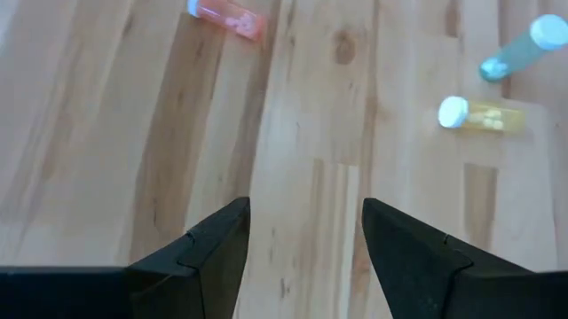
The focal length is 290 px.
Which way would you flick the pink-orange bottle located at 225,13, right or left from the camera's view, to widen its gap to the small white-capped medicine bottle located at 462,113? left
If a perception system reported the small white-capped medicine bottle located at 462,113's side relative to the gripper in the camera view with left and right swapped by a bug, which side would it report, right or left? left
